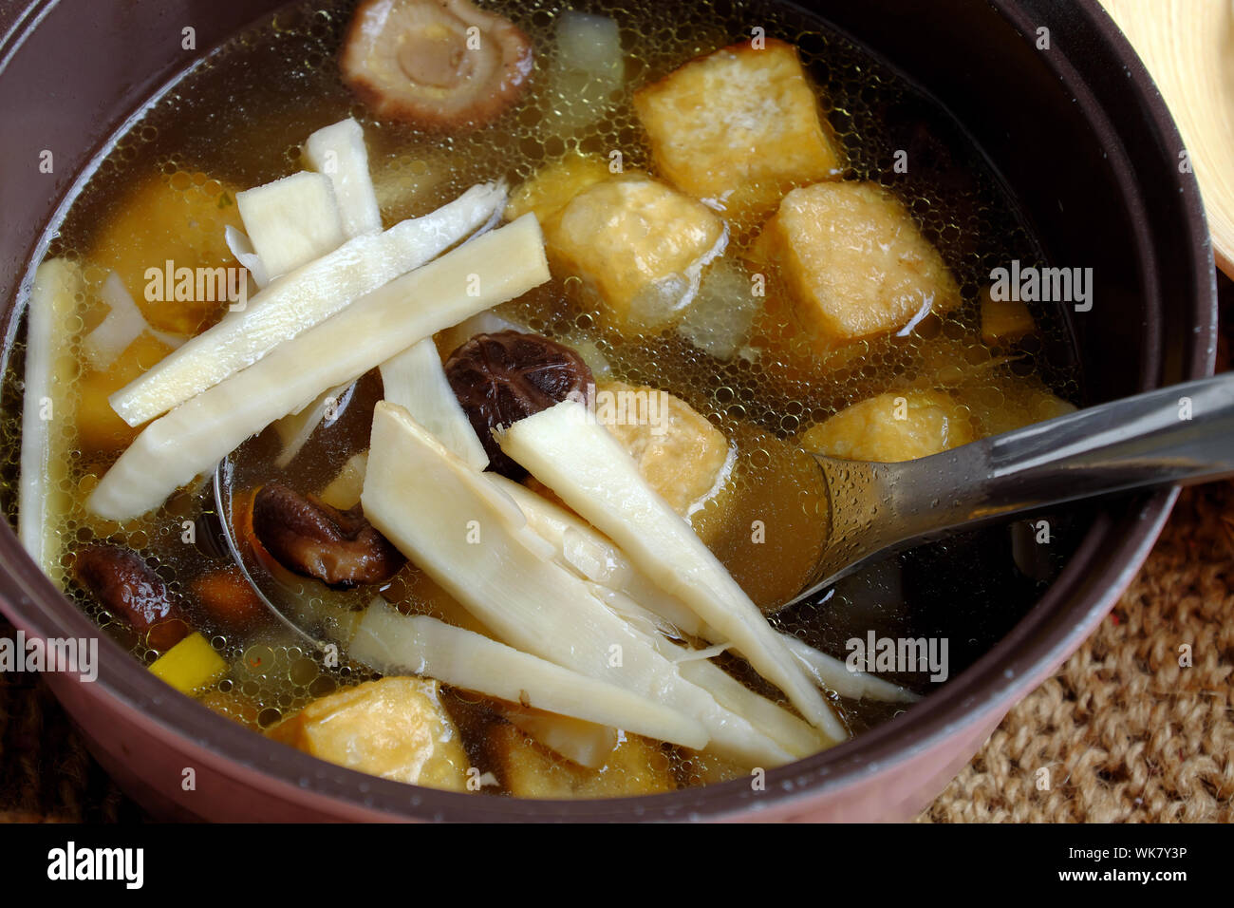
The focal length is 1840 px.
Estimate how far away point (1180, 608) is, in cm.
29.4
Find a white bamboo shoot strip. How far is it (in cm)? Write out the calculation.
Location: (320, 364)
Opposite edges: (86, 504), (538, 234)
Size in pixels = sqrt((538 - 86)^2 + (504 - 234)^2) = 527 px
True size ≈ 7.5 cm
Distance from the camera = focal length * true size / size in pixels = 1840 * 7.5 / 527 = 26.2 cm
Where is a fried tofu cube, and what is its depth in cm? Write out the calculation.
Location: (738, 127)
Opposite edges: (634, 107), (839, 150)
Size in pixels = sqrt((839 - 634)^2 + (150 - 107)^2) = 209 px
True size ≈ 3.4 cm
Distance from the camera = focal length * true size / size in pixels = 1840 * 3.4 / 209 = 29.9 cm
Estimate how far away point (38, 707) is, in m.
0.27
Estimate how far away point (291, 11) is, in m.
0.31
